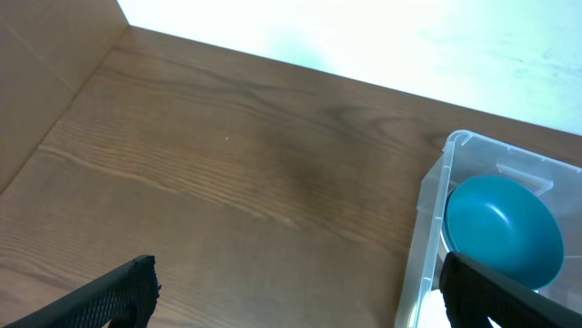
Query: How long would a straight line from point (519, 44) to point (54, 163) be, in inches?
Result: About 33.3 in
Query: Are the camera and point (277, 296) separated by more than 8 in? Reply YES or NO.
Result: YES
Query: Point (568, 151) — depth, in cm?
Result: About 60.8 cm
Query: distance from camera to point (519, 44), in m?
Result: About 0.490 m
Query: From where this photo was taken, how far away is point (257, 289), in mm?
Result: About 464 mm
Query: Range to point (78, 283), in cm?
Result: About 45.4 cm
